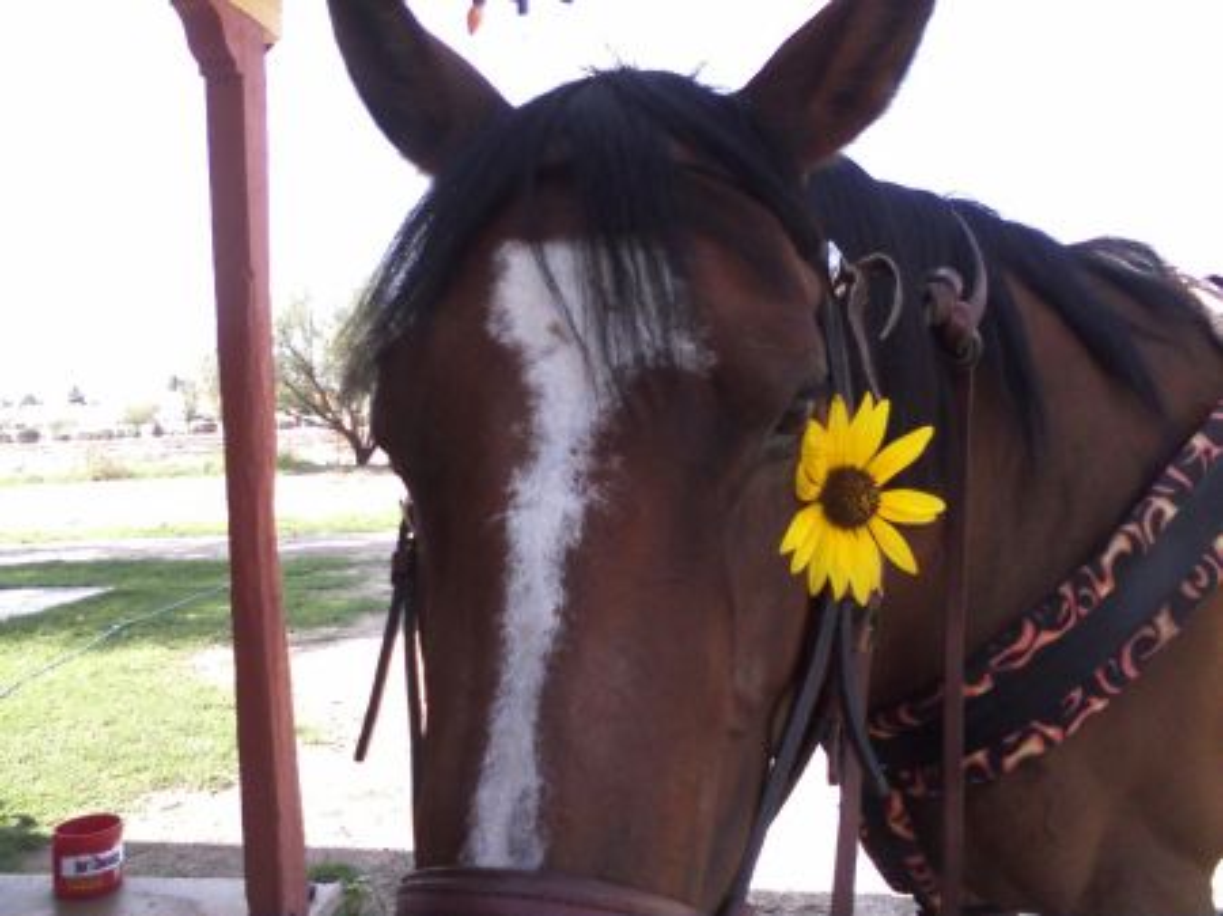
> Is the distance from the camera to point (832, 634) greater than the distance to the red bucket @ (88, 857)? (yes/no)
no
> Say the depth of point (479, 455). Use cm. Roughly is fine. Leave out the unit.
125
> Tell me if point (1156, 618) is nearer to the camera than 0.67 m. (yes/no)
no
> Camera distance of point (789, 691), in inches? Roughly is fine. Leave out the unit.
54
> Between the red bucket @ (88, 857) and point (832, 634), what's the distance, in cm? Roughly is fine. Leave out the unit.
213
